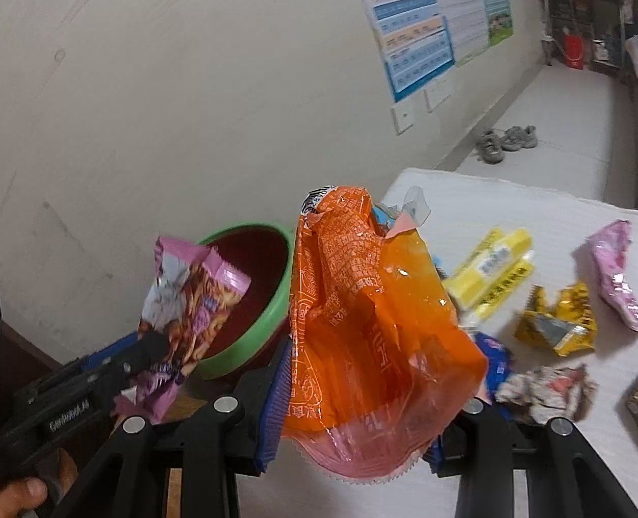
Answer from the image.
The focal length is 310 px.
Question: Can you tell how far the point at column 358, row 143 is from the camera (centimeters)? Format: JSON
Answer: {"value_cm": 75.7}

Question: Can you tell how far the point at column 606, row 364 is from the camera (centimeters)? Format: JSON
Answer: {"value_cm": 18.3}

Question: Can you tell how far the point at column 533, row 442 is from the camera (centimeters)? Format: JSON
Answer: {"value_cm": 5.6}

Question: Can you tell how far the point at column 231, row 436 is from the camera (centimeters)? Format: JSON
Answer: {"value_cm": 6.8}

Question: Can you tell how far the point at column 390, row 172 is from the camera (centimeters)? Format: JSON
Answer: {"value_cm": 88.2}

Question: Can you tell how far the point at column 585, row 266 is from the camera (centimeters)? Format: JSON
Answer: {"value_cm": 25.0}

